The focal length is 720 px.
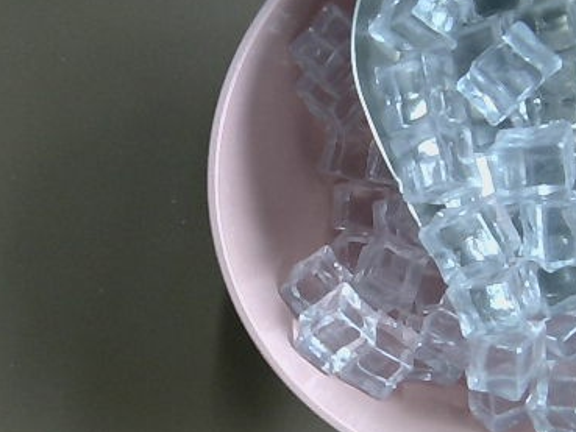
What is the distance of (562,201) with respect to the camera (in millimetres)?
231

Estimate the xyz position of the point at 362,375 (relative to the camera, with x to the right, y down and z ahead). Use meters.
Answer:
(0.028, 0.059, 0.264)

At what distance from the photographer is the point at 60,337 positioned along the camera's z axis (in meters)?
0.334

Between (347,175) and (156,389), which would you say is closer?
(347,175)

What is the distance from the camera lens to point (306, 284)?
0.276 m

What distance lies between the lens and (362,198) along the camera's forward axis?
306 millimetres

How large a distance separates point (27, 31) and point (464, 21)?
20.8 centimetres

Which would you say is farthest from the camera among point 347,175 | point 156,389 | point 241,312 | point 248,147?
point 156,389

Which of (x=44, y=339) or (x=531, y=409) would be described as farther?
(x=44, y=339)

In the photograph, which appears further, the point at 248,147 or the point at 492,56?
the point at 248,147

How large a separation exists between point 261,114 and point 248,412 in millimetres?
140

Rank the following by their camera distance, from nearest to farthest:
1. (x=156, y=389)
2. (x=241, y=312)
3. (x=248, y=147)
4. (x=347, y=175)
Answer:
(x=241, y=312) < (x=248, y=147) < (x=347, y=175) < (x=156, y=389)

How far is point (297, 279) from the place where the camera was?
0.280m

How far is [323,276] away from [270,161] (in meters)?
0.050

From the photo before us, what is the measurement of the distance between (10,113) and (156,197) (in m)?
0.079

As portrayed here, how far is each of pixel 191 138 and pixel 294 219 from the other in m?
0.071

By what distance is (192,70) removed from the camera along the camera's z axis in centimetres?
34.3

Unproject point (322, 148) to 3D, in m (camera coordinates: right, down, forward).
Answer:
(0.015, -0.028, 0.310)

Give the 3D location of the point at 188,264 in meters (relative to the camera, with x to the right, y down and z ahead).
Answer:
(-0.046, 0.022, 0.335)

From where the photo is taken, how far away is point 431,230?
0.801 feet

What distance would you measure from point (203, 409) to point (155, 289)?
60 mm

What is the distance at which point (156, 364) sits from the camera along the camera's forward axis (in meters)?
0.331

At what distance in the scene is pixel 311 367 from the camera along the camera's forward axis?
10.14 inches
